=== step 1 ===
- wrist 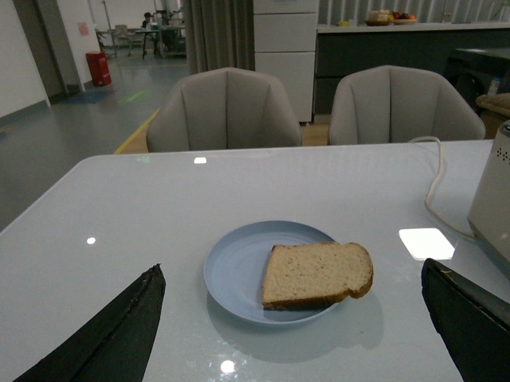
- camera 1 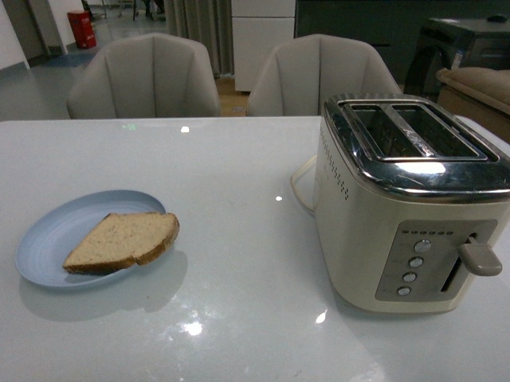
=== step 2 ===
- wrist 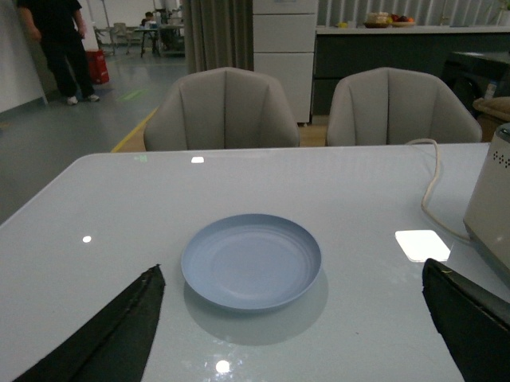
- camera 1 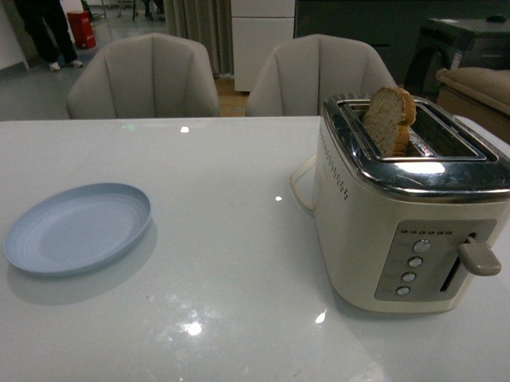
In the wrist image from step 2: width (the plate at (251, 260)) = 19.3 centimetres
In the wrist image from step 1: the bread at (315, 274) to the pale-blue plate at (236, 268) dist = 11.8 centimetres
